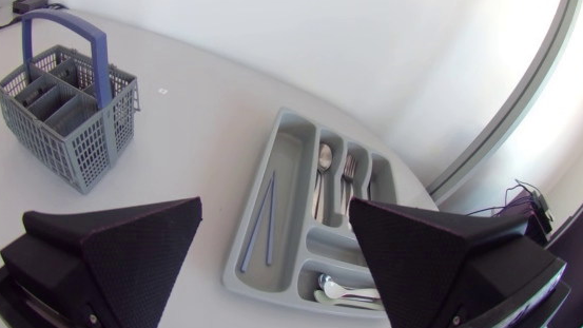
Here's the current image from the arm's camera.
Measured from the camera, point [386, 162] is 0.525 meters away.
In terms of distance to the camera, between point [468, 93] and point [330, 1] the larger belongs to point [468, 93].
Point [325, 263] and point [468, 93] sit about 0.748 meters from each other.
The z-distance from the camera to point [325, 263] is 0.307 meters.
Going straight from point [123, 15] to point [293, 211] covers 0.837 meters.
